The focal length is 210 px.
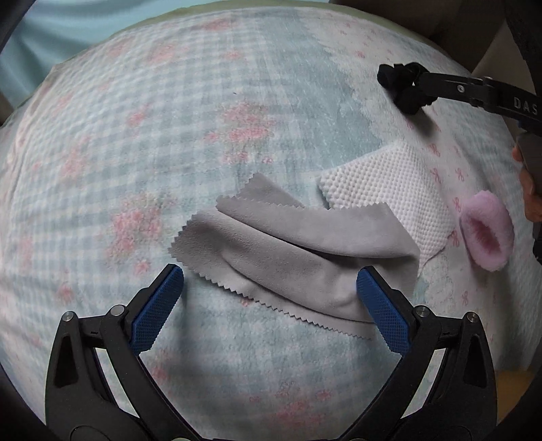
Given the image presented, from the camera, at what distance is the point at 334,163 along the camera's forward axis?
0.142 m

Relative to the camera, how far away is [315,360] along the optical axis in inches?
4.01

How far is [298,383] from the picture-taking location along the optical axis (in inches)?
3.77

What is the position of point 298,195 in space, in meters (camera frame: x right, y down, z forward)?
(0.018, -0.007, 0.133)

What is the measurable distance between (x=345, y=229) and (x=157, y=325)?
4.36 inches

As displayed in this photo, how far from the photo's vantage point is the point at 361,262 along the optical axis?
117 mm

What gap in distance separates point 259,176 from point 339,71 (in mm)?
154

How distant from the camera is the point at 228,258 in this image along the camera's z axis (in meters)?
0.111

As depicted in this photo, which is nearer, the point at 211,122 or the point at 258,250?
the point at 258,250

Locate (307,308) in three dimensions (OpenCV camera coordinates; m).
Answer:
(0.021, 0.060, 0.112)

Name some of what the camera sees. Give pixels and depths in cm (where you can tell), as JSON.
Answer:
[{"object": "white waffle cloth", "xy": [383, 183], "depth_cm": 13.6}, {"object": "pink fuzzy roll", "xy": [486, 234]}, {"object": "grey cloth", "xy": [298, 258], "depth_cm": 11.4}]

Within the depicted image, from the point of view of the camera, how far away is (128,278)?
4.19 inches

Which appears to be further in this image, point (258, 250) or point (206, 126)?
point (206, 126)

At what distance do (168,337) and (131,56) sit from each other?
313 mm

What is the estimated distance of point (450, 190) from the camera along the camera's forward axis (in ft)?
0.480

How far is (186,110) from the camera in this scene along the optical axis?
0.148 meters

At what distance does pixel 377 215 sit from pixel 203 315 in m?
0.117

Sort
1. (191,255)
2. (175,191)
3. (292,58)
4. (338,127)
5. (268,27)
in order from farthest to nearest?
1. (268,27)
2. (292,58)
3. (338,127)
4. (175,191)
5. (191,255)
